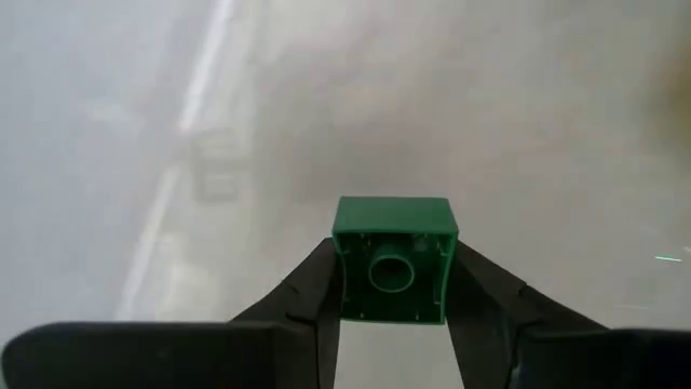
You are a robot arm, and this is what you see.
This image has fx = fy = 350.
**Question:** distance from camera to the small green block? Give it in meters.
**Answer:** Its depth is about 0.086 m.

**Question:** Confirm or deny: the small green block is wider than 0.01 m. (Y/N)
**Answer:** Y

